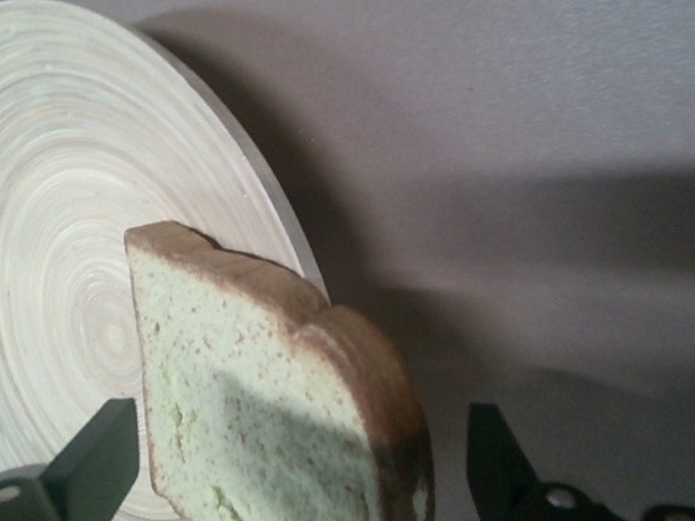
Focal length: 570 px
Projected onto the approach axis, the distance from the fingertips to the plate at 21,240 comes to 5.5 inches.
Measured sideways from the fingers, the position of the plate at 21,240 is 6.3 inches to the left.
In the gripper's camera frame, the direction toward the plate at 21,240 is up.
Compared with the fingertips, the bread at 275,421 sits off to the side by 0.4 inches to the left.
